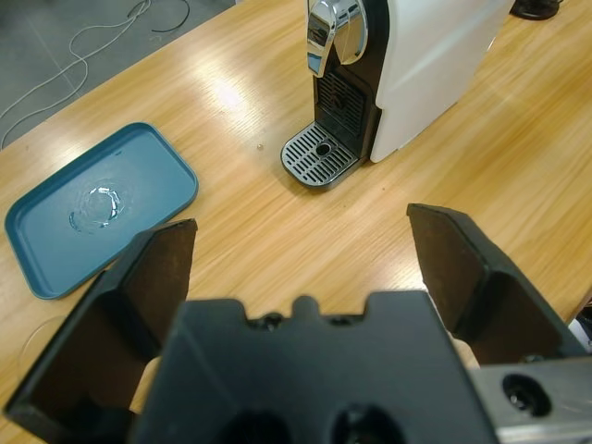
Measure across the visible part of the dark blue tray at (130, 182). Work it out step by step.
Actual span ≈ 24.1 cm
Opposite edges: (20, 263), (173, 150)
Apparent span = √((173 − 20)² + (263 − 150)²) = 190 px
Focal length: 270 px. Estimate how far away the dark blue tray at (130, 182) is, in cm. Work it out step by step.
Distance = focal length × actual span ÷ apparent span = 270 × 24.1 ÷ 190 = 34.2 cm
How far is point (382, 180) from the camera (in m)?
0.357
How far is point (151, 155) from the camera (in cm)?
39.0
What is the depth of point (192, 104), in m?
0.422
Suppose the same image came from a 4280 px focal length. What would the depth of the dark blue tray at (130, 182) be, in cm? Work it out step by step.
Distance = focal length × actual span ÷ apparent span = 4280 × 24.1 ÷ 190 = 542.9 cm
